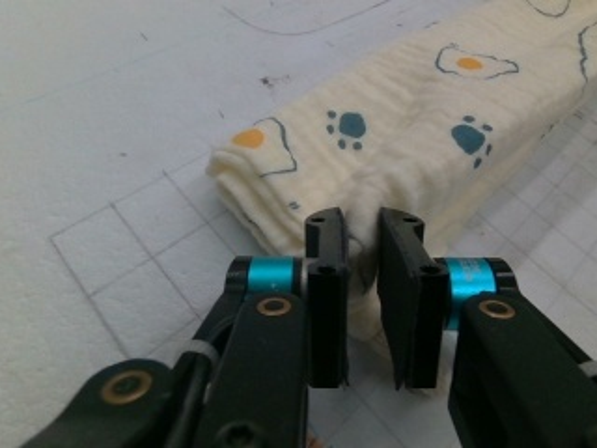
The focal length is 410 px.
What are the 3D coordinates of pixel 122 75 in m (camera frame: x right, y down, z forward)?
(-0.070, -0.059, 0.164)

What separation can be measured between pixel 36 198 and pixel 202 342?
0.096 m

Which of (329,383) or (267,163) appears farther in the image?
(267,163)

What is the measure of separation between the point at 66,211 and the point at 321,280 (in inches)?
3.81

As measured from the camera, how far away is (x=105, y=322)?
11.4 centimetres

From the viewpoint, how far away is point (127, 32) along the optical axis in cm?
17.8

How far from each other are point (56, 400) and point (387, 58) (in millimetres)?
156

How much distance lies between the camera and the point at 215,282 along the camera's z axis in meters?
0.123

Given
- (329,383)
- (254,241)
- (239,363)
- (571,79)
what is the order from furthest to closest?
(571,79) → (254,241) → (329,383) → (239,363)

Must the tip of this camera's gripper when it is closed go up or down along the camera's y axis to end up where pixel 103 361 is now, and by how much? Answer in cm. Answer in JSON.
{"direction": "down", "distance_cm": 2.9}

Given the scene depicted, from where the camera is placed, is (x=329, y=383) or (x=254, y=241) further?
(x=254, y=241)

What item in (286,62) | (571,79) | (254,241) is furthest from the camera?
(286,62)

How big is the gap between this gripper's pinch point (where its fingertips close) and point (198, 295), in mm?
48

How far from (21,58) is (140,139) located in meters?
0.063

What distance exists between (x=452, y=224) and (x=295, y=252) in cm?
6.3

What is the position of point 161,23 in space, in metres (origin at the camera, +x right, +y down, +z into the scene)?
(-0.061, -0.090, 0.184)

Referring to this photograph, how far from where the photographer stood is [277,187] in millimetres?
106

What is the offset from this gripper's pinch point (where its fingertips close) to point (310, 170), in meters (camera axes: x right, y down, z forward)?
(-0.013, -0.022, 0.001)

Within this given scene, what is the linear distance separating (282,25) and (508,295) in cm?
16.9

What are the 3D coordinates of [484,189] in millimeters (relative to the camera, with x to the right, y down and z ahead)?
(69, -13, 147)

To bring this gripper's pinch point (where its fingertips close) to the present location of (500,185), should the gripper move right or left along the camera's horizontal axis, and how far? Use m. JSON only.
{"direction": "right", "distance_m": 0.064}

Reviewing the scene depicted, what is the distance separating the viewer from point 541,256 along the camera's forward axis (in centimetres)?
14.1

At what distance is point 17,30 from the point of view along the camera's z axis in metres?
0.171

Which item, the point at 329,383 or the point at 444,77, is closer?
the point at 329,383

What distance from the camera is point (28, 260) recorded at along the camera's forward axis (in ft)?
0.398

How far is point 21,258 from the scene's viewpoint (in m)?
0.121

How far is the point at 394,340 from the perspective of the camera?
84mm
